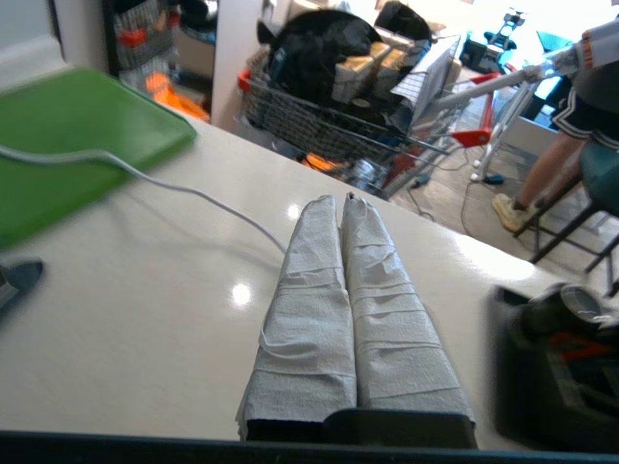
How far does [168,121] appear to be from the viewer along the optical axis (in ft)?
2.530

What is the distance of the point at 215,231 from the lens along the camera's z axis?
635mm

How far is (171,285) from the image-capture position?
0.552 metres

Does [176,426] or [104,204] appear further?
[104,204]

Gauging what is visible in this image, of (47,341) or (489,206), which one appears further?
(489,206)

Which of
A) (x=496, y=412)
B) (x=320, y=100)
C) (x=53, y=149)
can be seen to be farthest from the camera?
(x=320, y=100)

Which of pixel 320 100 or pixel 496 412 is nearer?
pixel 496 412

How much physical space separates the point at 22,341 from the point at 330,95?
94.5 cm

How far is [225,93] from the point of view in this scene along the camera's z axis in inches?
59.41

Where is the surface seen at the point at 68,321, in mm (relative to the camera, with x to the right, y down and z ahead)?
(-285, 106, 481)

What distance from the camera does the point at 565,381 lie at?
0.506 metres

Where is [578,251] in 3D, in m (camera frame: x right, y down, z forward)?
(1.263, 0.089, 1.982)

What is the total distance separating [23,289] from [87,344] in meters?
0.092

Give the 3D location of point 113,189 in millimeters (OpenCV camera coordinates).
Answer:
(-310, -67, 648)

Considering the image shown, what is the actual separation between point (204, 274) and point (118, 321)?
5.00 inches

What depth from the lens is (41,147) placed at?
2.145 ft

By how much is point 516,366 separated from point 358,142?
2.438 feet

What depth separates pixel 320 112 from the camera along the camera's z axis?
3.852ft

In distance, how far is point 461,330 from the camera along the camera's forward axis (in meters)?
0.610

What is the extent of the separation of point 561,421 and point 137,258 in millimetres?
574

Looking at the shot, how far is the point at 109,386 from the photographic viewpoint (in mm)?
441

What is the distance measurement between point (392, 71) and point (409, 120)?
0.176 m

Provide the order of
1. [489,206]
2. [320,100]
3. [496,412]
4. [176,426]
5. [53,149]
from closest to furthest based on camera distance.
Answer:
[176,426] → [496,412] → [53,149] → [320,100] → [489,206]
